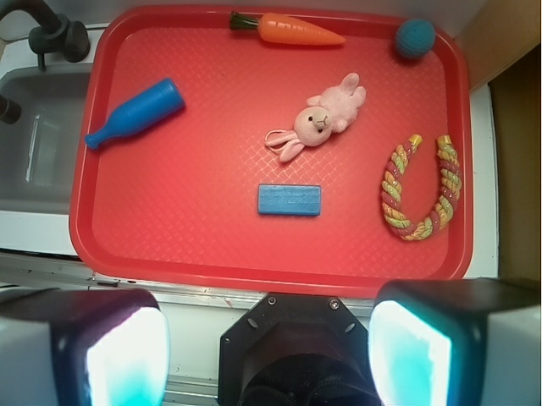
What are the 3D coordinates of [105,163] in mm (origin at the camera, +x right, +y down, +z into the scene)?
(-170, -49, 307)

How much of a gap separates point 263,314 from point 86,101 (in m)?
0.298

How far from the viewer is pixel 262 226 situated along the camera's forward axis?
29.5 centimetres

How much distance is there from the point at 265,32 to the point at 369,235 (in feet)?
0.803

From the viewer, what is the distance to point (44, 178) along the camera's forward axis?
0.319 metres

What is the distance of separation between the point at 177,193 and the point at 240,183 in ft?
0.228

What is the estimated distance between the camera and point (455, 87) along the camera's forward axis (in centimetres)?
29.7

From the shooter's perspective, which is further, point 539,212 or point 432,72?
point 432,72

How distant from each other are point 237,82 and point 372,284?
0.260 m

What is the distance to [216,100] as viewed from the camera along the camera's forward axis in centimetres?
30.9

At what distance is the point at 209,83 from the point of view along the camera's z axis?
0.311 meters

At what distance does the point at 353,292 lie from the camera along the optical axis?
10.83 inches

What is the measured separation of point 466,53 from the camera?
0.294 m

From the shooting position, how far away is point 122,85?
31.5 centimetres

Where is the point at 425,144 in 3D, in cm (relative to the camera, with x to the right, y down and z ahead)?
(18.4, -6.9, 29.7)

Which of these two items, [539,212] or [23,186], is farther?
[23,186]

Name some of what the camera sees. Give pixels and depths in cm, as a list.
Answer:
- toy carrot (292, 29): 29.3 cm
- tray (254, 274): 28.6 cm
- flat blue block (290, 199): 28.4 cm
- blue bottle (135, 113): 27.8 cm
- pink bunny (321, 123): 26.3 cm
- small blue knitted ball (416, 38): 27.7 cm
